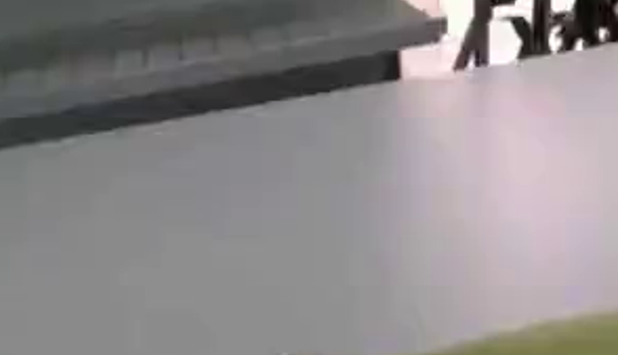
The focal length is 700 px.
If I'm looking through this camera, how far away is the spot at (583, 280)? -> 36.2 cm
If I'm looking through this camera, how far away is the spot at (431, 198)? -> 46.0 cm
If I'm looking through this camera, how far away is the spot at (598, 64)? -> 66.2 cm
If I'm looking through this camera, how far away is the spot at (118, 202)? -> 50.7 cm
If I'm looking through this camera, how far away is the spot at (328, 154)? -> 54.5 cm
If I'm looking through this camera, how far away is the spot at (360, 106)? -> 63.6 cm
